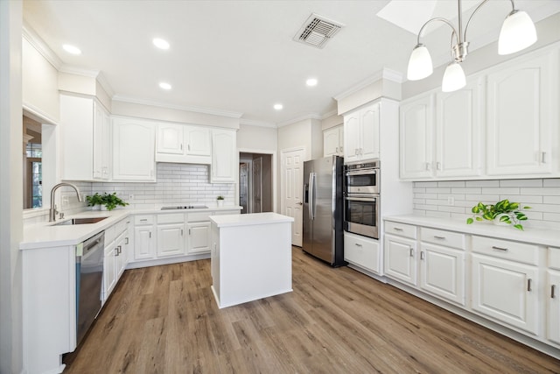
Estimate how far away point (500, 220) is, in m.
2.19
